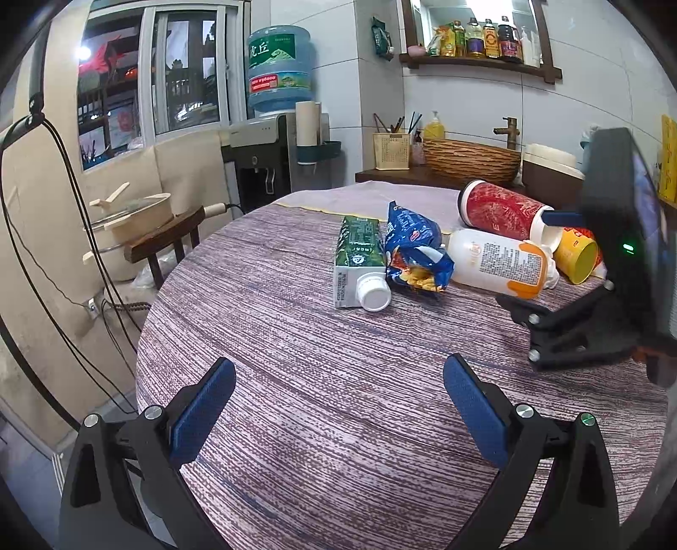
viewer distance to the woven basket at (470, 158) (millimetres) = 678
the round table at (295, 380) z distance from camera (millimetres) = 181
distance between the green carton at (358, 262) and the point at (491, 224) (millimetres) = 250
